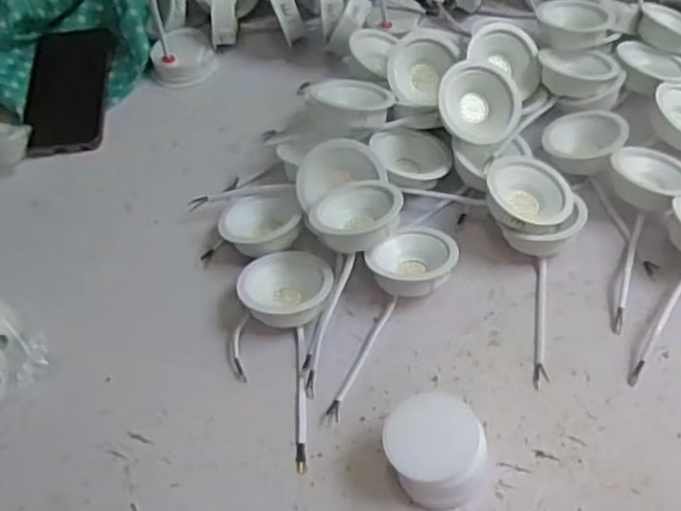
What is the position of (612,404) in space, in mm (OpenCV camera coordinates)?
(196, 107, 472)

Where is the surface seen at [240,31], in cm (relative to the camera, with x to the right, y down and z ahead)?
(-10.2, -23.7, 77.2)

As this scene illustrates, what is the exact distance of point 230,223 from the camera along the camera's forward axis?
60.0cm

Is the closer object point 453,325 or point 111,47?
point 453,325

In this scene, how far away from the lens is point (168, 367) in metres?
0.56

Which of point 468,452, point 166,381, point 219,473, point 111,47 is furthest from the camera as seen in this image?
point 111,47

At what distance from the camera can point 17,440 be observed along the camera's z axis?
535 mm

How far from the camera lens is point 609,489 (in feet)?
1.44

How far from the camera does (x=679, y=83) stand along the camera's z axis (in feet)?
1.95

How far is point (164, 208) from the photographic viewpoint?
2.158 feet

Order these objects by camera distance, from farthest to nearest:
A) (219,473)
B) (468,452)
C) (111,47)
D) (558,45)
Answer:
(111,47)
(558,45)
(219,473)
(468,452)

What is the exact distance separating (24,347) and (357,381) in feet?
0.85

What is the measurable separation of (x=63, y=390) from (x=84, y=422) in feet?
0.12

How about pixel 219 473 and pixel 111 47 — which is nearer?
pixel 219 473

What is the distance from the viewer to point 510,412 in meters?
0.48

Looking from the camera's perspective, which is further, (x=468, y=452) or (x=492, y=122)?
(x=492, y=122)

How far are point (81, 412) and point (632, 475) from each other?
1.314 feet

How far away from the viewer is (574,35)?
62.1cm

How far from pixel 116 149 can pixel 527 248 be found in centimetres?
41.3

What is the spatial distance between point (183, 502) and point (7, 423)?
6.04 inches

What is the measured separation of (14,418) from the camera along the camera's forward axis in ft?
1.79

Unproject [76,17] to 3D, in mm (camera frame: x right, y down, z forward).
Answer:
(-277, -254, 804)

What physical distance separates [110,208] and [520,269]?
14.88 inches
